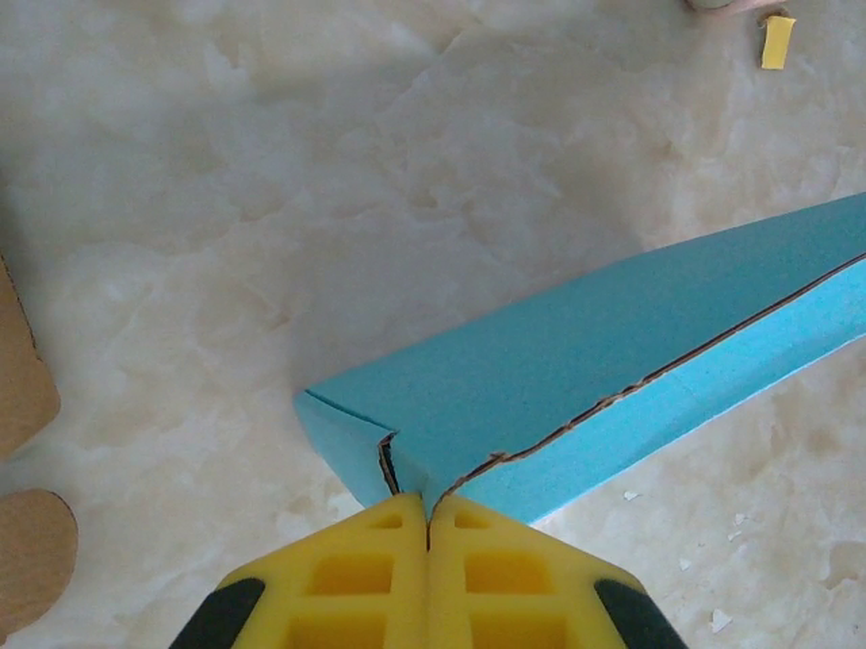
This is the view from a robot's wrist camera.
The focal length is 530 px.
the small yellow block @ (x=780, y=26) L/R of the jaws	right
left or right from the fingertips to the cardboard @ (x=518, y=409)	right
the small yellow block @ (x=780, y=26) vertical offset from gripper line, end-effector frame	up by 9.7 cm
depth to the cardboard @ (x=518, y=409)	12.6 cm
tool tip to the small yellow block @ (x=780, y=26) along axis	30.8 cm
